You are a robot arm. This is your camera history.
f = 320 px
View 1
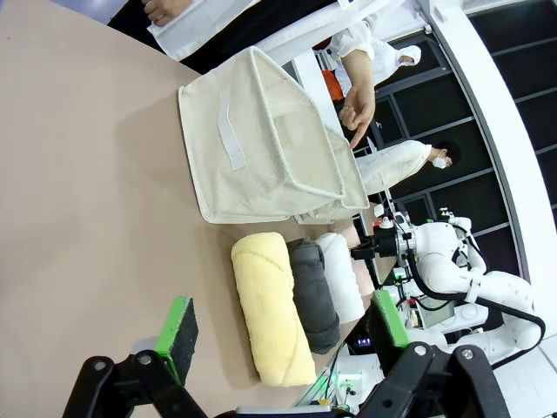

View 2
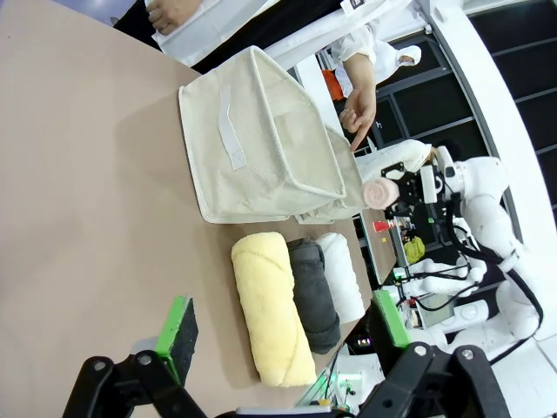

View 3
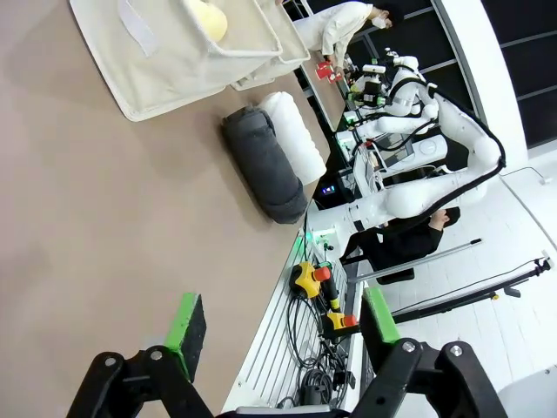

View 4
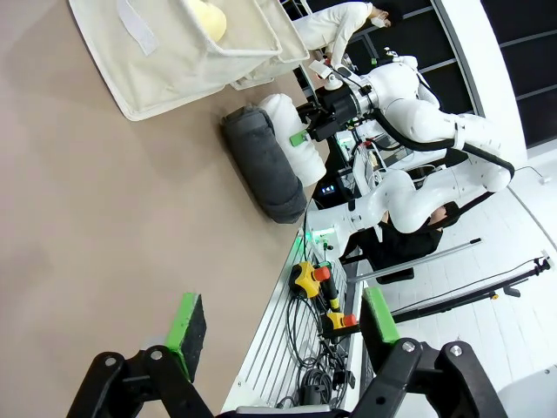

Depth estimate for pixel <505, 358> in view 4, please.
Around 182.9 cm

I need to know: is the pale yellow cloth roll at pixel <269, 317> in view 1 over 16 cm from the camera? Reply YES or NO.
YES

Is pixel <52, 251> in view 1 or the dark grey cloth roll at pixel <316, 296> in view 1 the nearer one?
Pixel <52, 251> in view 1

